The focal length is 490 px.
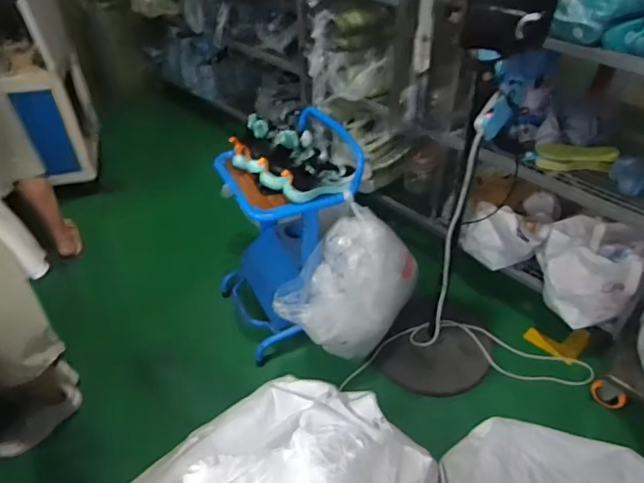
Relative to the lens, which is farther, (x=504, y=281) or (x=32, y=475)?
(x=504, y=281)

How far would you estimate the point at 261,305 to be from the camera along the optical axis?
1.604 meters

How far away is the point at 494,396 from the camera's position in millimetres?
1533

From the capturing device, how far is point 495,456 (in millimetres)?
997

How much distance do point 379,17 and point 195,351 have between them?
1315 mm

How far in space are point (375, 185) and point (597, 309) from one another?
0.926m

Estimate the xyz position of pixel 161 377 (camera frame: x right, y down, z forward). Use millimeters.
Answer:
(-501, 434, 1538)

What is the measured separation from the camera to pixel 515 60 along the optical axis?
149.9 cm

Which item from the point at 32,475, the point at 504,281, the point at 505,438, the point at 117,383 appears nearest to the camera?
the point at 505,438

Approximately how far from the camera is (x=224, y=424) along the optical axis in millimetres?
1082

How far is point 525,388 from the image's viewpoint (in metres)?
1.507

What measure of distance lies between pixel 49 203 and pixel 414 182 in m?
1.361

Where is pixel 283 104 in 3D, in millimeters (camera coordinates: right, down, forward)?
(-177, -653, 2431)

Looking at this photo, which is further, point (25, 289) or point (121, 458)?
point (121, 458)

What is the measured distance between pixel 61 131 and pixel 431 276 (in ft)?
5.098

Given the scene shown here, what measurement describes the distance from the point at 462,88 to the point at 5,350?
1.429m

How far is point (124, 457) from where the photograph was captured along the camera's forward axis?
52.12 inches

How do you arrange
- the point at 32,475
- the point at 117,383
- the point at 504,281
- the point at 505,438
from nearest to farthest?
the point at 505,438 < the point at 32,475 < the point at 117,383 < the point at 504,281

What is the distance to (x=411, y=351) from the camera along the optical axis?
159.4 centimetres

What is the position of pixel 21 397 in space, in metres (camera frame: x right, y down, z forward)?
(-0.781, 0.413, 1.295)

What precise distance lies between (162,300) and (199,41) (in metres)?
1.502

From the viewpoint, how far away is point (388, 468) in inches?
31.69

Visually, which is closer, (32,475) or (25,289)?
(25,289)
